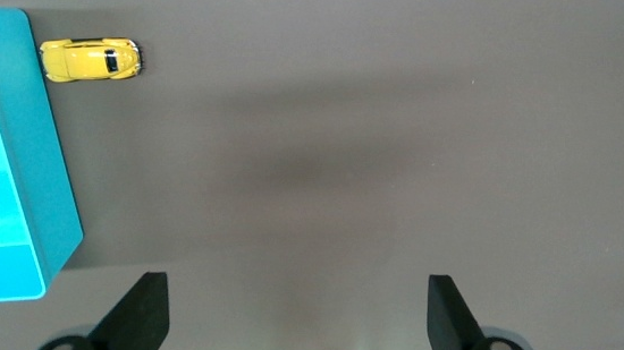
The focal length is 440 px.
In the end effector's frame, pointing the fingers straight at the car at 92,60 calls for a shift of 254 millimetres left and 95 millimetres up.
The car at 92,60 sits 431 millimetres from the gripper's fingertips.
